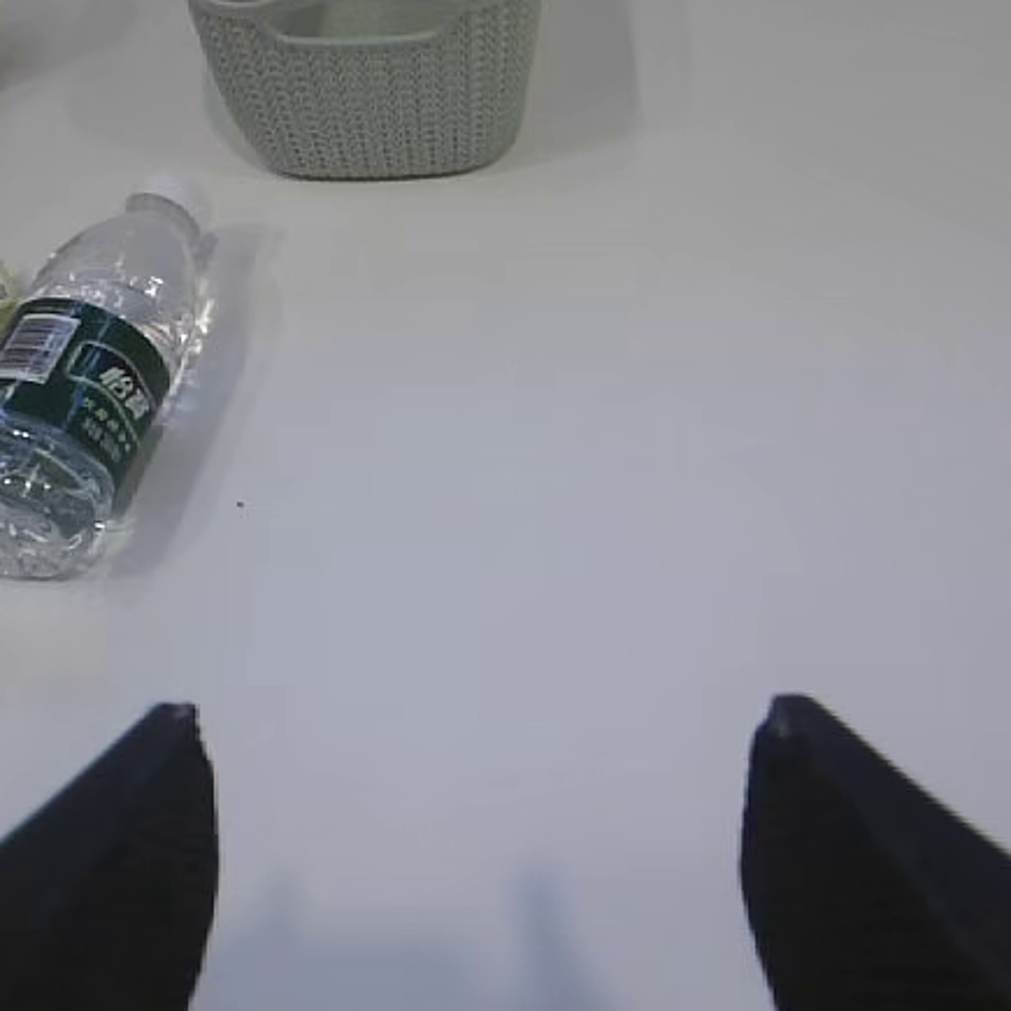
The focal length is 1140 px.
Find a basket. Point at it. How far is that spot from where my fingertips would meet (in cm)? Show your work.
Where the fingertips would meet: at (472, 730), depth ~ 12.1 cm
Basket: at (363, 84), depth ~ 47.9 cm
Forward = object depth - fingertip depth = 47.9 - 12.1 = 35.8 cm
Right of the fingertips ~ -4.9 cm
Down from the fingertips ~ -19.6 cm
Total distance = sqrt(forward**2 + right**2 + down**2) = sqrt(35.8**2 + (-4.9)**2 + (-19.6)**2) = 41.1 cm
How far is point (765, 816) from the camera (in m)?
0.11
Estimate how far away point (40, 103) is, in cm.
58.2
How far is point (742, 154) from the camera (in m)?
0.53
